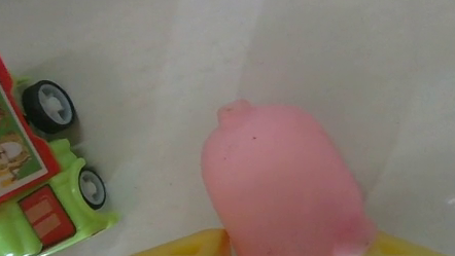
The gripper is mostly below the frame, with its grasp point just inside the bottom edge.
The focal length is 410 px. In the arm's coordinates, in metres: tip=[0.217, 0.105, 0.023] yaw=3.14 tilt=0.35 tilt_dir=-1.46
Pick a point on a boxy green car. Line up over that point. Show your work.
Boxy green car: pixel (9, 178)
Where the gripper would land: (291, 250)
Gap right in the picture ≈ -0.055 m
Gap up in the picture ≈ 0.021 m
Picture right, in the arm's axes = (cos(yaw), sin(yaw)) = (cos(3.14), sin(3.14)) = (-1.000, 0.002)
Picture up, in the arm's axes = (-sin(yaw), cos(yaw)) = (-0.002, -1.000)
Move = gap right · picture right + gap up · picture up = -0.055 · (-1.000, 0.002) + 0.021 · (-0.002, -1.000) = (0.055, -0.021) m
Target = tip + move = (0.217, 0.105) + (0.055, -0.021) = (0.272, 0.084) m
Distance to move = √(0.055² + (-0.021)²) = 0.059 m
Lined up already (within 0.02 m)? 0.059 ≥ 0.02, so no
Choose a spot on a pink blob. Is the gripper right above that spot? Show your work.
Pink blob: pixel (282, 193)
Where the gripper would land: (291, 250)
Gap right in the picture ≈ -0.002 m
Gap up in the picture ≈ 0.016 m
Picture right, in the arm's axes = (cos(yaw), sin(yaw)) = (cos(3.14), sin(3.14)) = (-1.000, 0.002)
Picture up, in the arm's axes = (-sin(yaw), cos(yaw)) = (-0.002, -1.000)
Move = gap right · picture right + gap up · picture up = -0.002 · (-1.000, 0.002) + 0.016 · (-0.002, -1.000) = (0.002, -0.016) m
Target = tip + move = (0.217, 0.105) + (0.002, -0.016) = (0.219, 0.089) m
Distance to move = √(0.002² + (-0.016)²) = 0.016 m
Lined up (within 0.02 m)? 0.016 < 0.02, so yes
